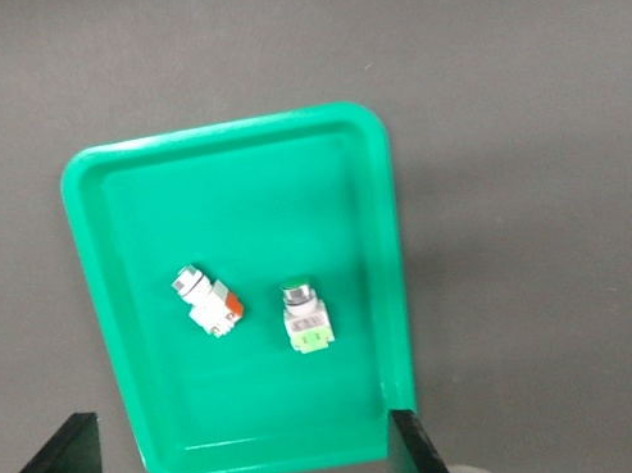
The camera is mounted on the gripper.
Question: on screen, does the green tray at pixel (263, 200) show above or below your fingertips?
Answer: above

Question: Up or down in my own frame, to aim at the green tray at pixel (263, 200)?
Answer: up

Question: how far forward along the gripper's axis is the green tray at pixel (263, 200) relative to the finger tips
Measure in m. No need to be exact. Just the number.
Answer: 0.27

